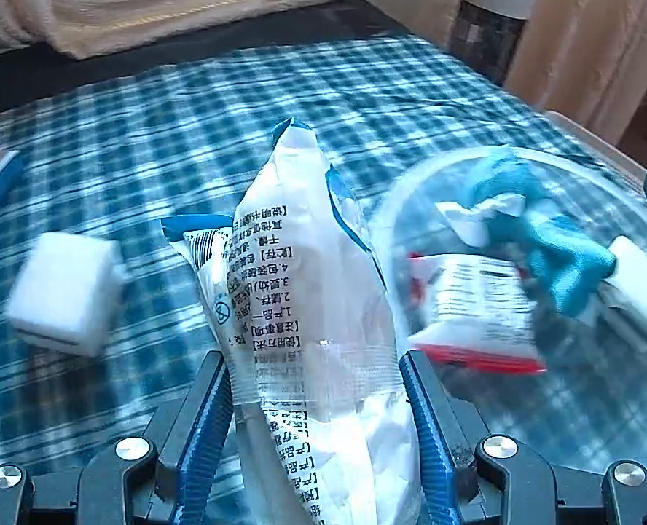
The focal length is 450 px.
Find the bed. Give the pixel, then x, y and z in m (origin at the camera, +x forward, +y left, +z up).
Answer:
[99,113], at (0.309, 0.177, 0.116)

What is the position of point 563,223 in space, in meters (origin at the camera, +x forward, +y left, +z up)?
(0.228, -0.136, 0.021)

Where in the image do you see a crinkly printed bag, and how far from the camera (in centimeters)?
(309, 314), 9.9 centimeters

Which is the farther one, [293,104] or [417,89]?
[417,89]

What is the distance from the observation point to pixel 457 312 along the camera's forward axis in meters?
0.195

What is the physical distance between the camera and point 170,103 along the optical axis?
0.318m

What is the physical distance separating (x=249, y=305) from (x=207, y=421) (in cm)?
2.8

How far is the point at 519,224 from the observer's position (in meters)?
0.234

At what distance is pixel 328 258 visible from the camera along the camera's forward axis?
0.103m

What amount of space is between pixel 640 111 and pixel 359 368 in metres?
2.787

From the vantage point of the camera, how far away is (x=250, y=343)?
0.102 meters

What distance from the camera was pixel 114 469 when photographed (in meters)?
0.069

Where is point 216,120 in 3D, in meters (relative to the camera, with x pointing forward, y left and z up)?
(0.311, 0.078, 0.104)

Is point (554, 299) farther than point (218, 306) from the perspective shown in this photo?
Yes

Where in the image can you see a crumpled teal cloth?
(558, 242)

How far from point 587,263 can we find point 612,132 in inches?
49.35

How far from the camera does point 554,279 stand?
0.223m

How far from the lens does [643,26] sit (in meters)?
0.835

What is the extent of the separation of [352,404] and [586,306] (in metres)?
0.184

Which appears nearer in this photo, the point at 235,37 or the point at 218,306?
the point at 218,306
